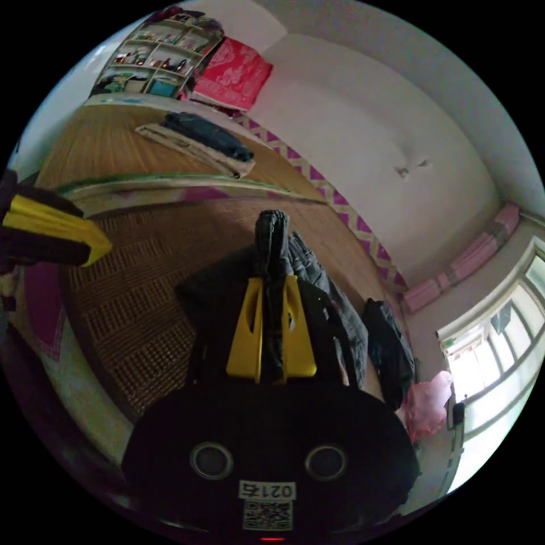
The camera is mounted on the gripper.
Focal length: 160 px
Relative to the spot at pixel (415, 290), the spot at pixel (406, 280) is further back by 0.2 metres.
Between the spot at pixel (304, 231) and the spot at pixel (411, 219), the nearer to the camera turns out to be the spot at pixel (304, 231).
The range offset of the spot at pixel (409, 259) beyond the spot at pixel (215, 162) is 1.1 metres.
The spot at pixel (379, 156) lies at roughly 1.3 metres from the camera.
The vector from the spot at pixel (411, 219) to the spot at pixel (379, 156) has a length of 0.8 metres.
